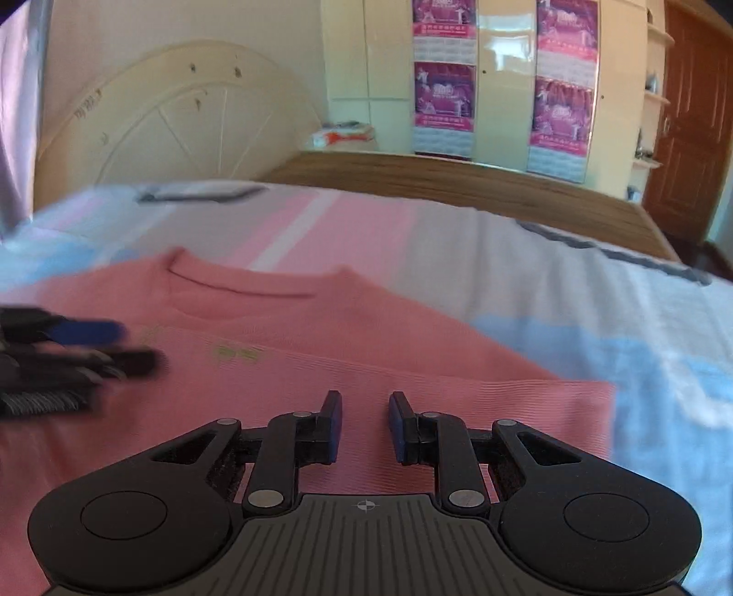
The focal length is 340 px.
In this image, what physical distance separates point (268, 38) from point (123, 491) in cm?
191.7

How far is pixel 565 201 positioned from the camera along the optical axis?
1.240 metres

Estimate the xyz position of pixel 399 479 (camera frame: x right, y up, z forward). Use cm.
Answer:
(1.3, -6.5, 12.7)

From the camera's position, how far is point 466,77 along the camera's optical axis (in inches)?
63.33

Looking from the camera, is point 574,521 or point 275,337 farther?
point 275,337

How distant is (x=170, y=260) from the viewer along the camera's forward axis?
29.2 centimetres

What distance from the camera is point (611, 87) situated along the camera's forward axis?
1265 mm

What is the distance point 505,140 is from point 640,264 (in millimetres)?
1932

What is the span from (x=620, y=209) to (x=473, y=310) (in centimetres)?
157.6

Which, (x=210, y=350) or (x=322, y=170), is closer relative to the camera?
(x=210, y=350)

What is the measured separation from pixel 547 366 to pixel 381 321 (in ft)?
0.360

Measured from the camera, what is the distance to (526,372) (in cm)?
18.1

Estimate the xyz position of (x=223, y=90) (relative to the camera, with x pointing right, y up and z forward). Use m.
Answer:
(-0.611, 0.963, 1.112)

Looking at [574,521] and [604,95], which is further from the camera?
[604,95]

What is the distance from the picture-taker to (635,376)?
17.4cm

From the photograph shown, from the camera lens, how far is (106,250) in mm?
339

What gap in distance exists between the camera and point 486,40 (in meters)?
1.399
